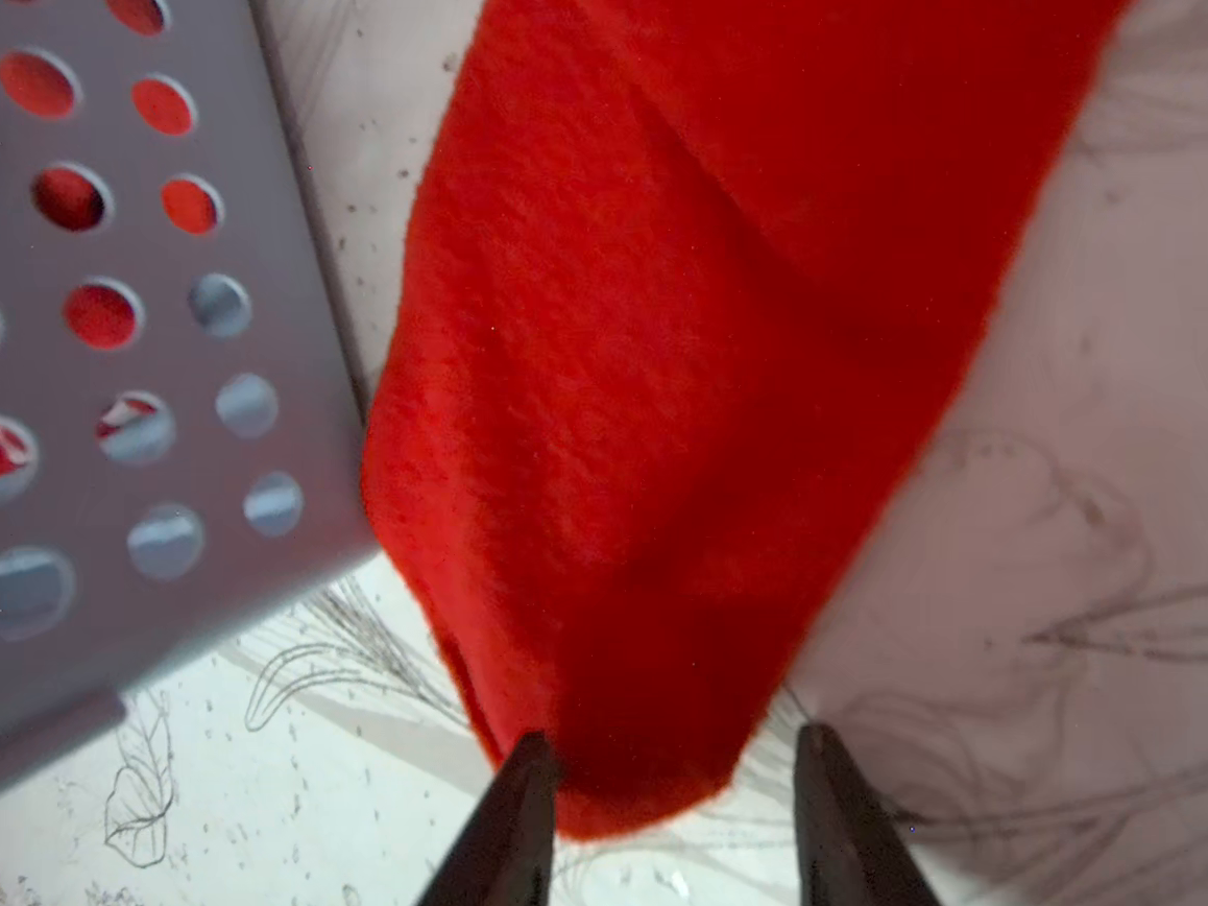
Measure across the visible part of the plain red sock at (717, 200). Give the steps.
True span ≈ 7.5 cm
Edges: (459, 74), (986, 333)
Span in pixels = √((986 − 459)² + (333 − 74)²) = 587 px
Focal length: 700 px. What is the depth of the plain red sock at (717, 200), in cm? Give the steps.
Depth = focal length × true span ÷ span in pixels = 700 × 7.5 ÷ 587 = 8.9 cm
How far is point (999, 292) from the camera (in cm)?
7.9
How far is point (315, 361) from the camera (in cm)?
11.9
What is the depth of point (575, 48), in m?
0.088
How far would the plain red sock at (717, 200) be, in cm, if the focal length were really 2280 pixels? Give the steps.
Depth = focal length × true span ÷ span in pixels = 2280 × 7.5 ÷ 587 = 29.1 cm
